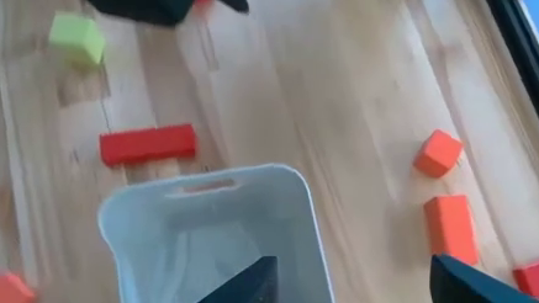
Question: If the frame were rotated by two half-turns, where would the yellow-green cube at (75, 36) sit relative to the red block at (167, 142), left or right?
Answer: Left.

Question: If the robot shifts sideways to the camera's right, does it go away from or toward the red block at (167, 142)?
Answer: Away from.

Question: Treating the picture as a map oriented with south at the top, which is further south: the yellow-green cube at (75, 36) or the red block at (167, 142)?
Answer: The yellow-green cube.

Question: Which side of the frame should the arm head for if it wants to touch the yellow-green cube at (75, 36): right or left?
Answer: Left.

